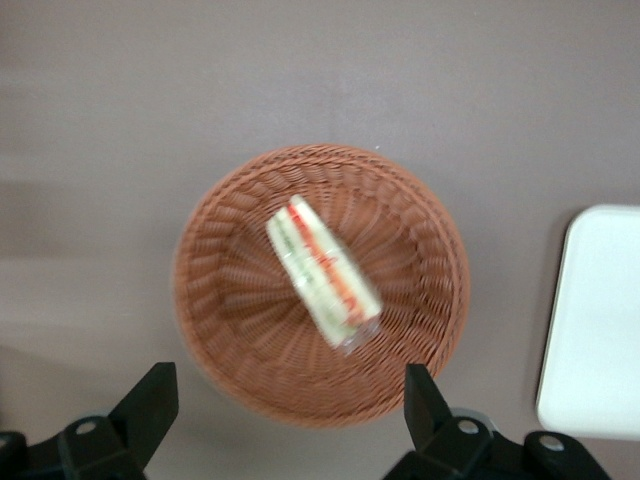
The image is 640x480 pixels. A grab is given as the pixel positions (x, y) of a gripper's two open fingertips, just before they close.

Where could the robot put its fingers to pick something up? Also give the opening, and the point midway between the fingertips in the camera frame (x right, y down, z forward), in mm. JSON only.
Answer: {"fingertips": [[299, 326], [383, 267]], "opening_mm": 89, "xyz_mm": [15, 45, 332]}

